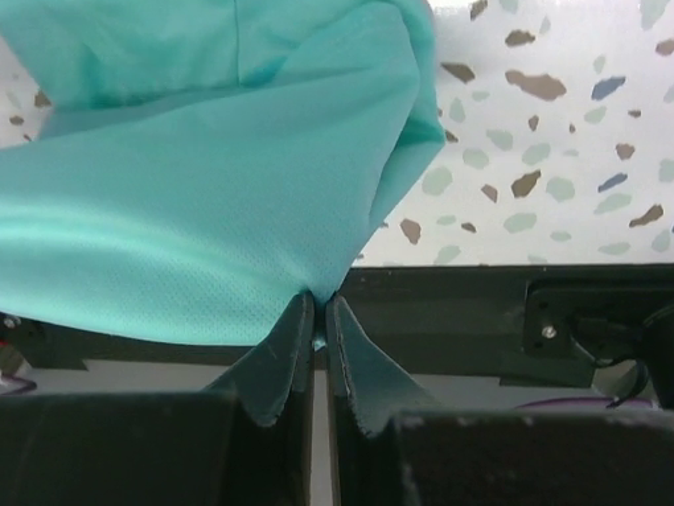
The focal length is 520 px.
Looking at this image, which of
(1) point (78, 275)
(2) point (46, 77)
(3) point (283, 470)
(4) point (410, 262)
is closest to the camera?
(3) point (283, 470)

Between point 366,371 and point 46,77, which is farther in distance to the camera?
point 46,77

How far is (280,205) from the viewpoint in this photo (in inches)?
6.20

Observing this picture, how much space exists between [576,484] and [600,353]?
381mm

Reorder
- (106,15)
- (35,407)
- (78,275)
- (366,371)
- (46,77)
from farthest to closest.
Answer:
(46,77) > (106,15) > (78,275) > (366,371) > (35,407)

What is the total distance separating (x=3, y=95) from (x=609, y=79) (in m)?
0.35

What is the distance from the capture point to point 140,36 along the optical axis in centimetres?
26.8

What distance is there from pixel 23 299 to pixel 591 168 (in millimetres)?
280

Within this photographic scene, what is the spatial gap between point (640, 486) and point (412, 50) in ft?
0.81

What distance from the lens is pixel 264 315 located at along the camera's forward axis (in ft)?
0.51

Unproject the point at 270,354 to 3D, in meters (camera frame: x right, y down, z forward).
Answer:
(-0.013, 0.019, 0.097)

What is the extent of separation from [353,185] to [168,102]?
0.16 m

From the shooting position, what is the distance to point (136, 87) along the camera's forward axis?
0.943 ft

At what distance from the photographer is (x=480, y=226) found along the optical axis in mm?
326

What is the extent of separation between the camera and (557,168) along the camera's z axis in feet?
0.96

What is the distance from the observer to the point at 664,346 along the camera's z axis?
0.31 m

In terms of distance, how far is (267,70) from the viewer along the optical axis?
263mm

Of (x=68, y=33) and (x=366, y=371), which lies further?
(x=68, y=33)

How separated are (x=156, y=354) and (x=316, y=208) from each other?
361mm

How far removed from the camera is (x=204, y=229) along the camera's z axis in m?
0.15

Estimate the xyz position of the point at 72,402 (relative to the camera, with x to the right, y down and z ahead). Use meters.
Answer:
(-0.017, 0.010, 0.034)

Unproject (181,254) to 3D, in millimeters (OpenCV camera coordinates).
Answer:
(-47, 0, 157)

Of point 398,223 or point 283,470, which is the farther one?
point 398,223
